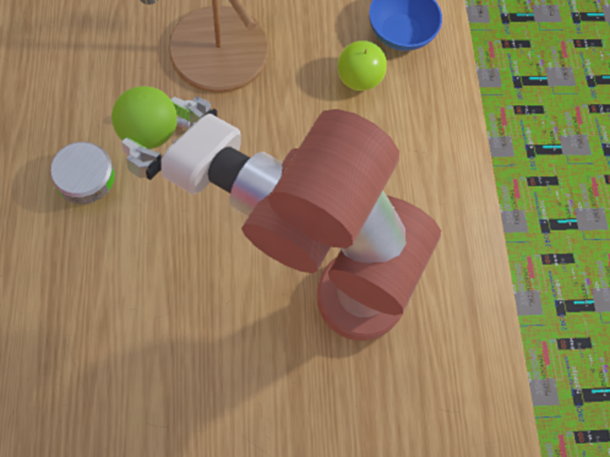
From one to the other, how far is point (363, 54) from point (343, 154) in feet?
1.415

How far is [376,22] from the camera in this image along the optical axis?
1102 millimetres

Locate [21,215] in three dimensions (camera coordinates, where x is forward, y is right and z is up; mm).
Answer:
(971, -396, 19)

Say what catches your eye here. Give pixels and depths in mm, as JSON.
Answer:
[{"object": "bowl", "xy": [404, 17], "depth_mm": 1120}, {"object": "can", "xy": [82, 173], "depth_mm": 960}]

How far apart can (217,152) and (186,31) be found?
0.399 m

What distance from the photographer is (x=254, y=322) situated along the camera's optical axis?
94.4 cm

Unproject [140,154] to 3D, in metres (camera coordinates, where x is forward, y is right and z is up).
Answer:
(0.757, -0.180, 0.080)

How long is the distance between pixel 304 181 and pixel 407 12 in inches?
23.94

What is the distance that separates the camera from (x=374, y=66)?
1.017 meters

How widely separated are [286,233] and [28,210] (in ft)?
1.533

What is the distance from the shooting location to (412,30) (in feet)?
3.653

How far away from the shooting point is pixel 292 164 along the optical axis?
648mm

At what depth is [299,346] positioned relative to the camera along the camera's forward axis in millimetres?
938

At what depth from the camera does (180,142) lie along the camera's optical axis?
752 millimetres

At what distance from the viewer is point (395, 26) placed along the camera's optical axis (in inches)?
43.84
